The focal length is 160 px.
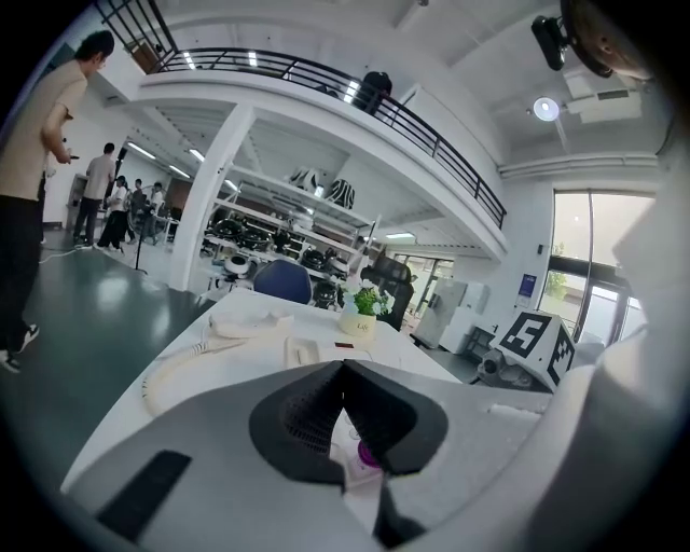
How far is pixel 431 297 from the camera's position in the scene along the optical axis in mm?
3938

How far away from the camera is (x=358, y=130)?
5.134ft

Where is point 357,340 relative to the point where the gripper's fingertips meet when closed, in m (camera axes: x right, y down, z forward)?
(0.038, 0.147, 0.388)

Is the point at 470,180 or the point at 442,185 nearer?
the point at 442,185

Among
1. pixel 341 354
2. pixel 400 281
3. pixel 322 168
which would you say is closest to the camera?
pixel 341 354

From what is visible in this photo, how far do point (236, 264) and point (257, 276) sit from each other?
89.3cm

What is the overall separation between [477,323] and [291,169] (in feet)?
17.584

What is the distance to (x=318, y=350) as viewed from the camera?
0.829ft

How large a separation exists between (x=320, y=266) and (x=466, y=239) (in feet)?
11.459

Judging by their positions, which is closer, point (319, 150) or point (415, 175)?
point (415, 175)

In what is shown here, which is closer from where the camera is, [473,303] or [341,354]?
[341,354]

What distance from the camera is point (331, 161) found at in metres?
2.485

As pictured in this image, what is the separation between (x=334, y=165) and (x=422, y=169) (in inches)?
59.95

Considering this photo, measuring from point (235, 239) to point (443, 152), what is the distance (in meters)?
3.467

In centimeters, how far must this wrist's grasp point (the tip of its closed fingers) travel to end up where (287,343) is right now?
17.0

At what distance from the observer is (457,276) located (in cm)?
373.2

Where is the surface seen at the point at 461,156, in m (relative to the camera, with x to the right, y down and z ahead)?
(2.156, -2.188, 2.164)

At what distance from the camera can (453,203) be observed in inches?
82.84

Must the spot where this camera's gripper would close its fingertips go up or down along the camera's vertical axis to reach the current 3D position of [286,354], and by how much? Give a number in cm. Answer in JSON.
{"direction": "down", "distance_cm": 6.2}

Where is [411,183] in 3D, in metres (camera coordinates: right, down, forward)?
(0.933, -1.280, 1.956)

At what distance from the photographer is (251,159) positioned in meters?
2.696

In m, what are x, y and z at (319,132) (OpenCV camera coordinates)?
(-0.273, -1.710, 1.533)

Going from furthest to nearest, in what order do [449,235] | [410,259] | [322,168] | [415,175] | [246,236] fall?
[410,259], [449,235], [322,168], [415,175], [246,236]

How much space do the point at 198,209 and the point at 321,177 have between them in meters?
2.573

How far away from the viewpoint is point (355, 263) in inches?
87.16

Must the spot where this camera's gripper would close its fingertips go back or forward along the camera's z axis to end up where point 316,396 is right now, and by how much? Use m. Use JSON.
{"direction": "back", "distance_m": 0.036}

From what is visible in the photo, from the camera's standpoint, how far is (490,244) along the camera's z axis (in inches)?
99.88
